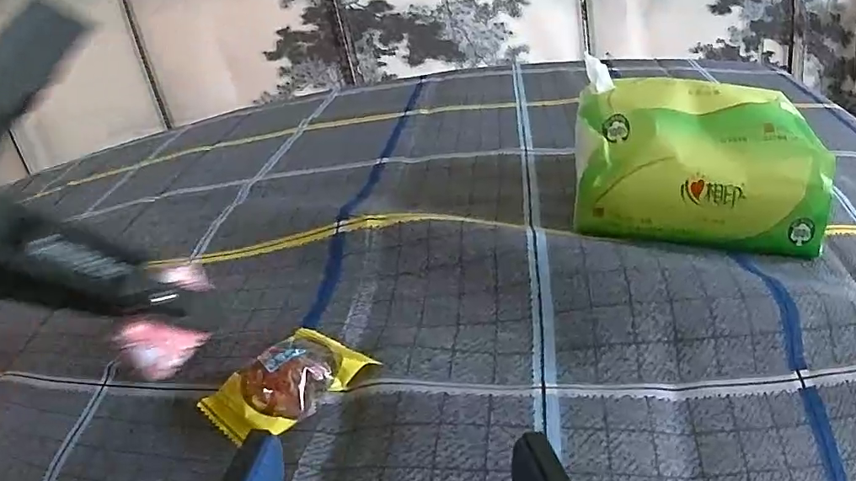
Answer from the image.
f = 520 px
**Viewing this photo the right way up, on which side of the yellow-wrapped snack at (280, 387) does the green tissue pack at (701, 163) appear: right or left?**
right

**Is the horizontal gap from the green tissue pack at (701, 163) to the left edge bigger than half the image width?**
yes

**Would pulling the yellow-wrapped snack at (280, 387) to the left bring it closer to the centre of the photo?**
no

